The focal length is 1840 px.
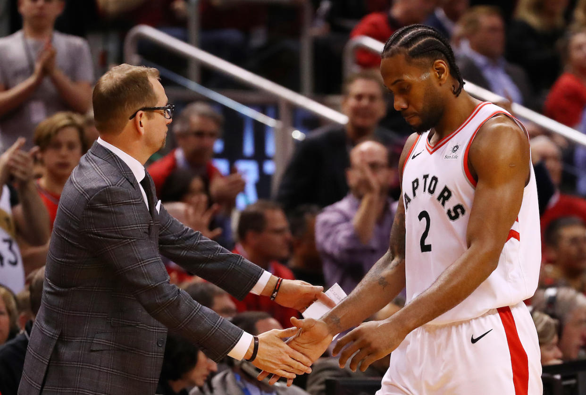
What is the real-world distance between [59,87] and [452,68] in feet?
21.6

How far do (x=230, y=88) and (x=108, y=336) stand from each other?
10.7 m

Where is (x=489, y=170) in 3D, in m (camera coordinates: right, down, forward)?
(0.75, -0.10, 7.06)

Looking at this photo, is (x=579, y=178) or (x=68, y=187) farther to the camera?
(x=579, y=178)

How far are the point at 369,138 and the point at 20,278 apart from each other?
152 inches

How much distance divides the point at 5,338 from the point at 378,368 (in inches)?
92.9

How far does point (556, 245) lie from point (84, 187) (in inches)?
354

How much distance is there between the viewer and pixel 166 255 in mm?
8266

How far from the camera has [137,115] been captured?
7219mm

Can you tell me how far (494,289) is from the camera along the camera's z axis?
23.5 feet

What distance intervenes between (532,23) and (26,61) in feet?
31.0

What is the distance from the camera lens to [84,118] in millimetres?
12852

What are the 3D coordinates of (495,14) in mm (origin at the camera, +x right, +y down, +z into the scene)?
(1962, -1772, 17812)

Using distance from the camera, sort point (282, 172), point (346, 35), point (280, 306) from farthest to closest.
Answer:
point (346, 35), point (282, 172), point (280, 306)

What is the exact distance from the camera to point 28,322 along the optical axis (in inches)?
376

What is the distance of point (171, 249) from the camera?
26.8ft

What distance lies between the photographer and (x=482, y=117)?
7.38 meters

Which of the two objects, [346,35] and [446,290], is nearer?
[446,290]

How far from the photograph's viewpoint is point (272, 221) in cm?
1341

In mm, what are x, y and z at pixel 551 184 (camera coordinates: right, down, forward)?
(1921, -95, 13680)

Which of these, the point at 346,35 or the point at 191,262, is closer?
the point at 191,262

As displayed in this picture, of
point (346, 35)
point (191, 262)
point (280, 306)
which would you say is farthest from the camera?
point (346, 35)

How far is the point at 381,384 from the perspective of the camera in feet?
25.9
